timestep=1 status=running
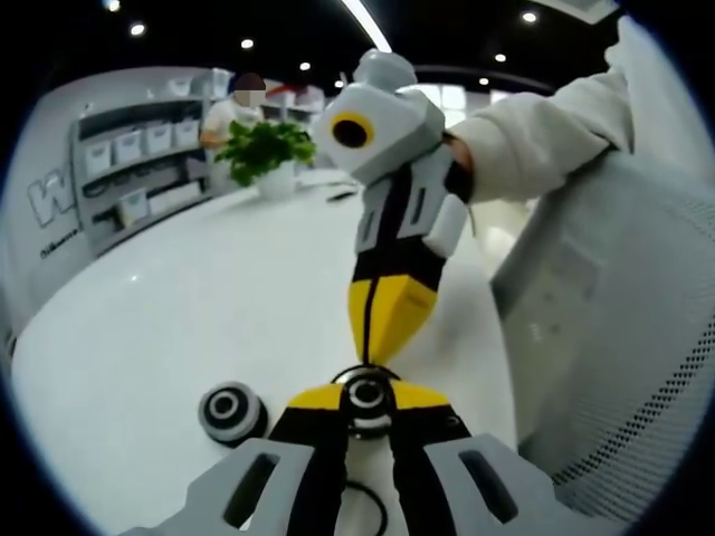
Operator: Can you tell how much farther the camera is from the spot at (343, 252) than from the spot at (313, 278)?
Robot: 58 millimetres
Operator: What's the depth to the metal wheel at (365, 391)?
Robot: 121 millimetres
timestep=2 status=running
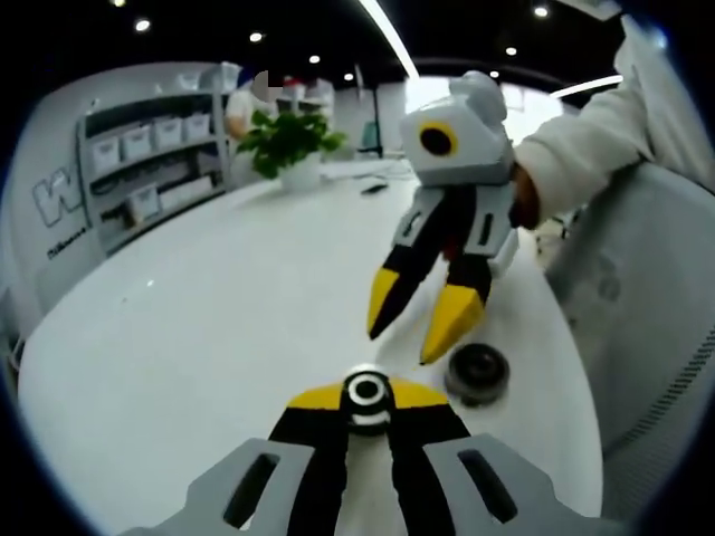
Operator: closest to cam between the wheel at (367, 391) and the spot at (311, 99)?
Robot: the wheel at (367, 391)
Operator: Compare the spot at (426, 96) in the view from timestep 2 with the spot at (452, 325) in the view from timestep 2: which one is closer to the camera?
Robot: the spot at (452, 325) in the view from timestep 2
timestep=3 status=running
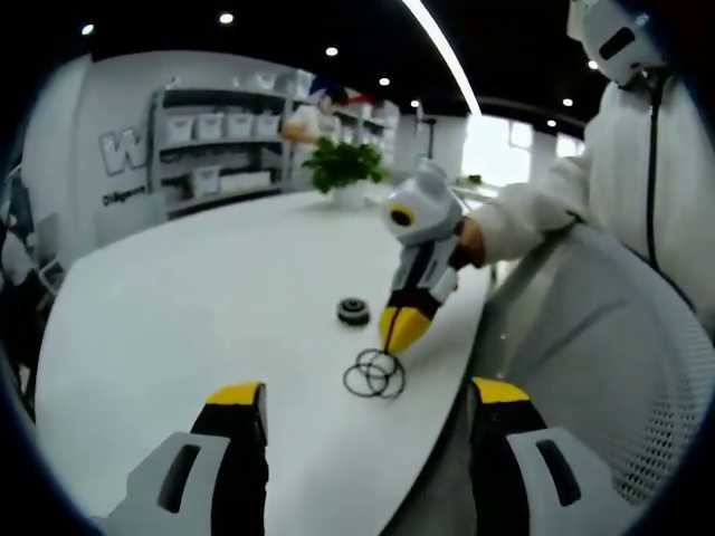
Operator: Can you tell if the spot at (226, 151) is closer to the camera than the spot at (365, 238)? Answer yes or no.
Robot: no
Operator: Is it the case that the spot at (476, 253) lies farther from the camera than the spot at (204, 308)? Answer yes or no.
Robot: no
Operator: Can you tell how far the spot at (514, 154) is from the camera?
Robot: 3844 millimetres
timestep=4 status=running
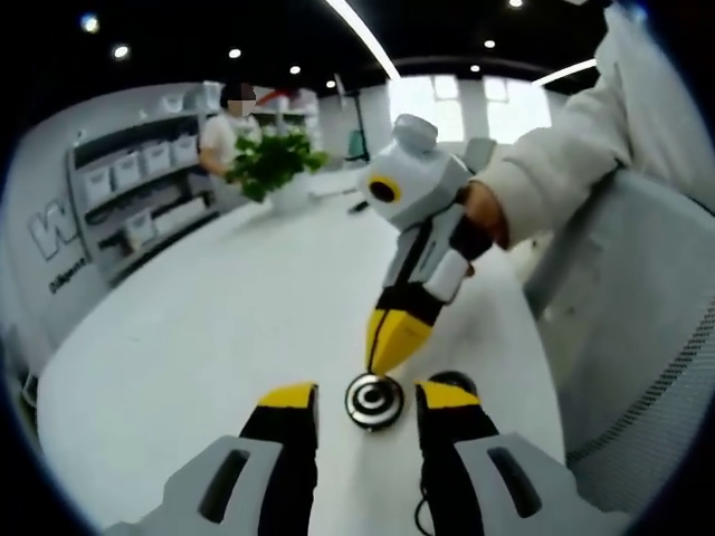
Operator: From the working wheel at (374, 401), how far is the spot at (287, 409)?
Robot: 88 millimetres
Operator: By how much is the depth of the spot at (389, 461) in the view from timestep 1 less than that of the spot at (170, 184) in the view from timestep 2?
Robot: 1697 millimetres
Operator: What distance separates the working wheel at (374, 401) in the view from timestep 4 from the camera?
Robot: 154 millimetres
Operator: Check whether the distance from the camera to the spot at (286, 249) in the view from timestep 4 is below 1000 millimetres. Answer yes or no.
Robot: yes
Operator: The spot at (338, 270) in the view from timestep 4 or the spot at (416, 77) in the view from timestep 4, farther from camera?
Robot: the spot at (416, 77) in the view from timestep 4
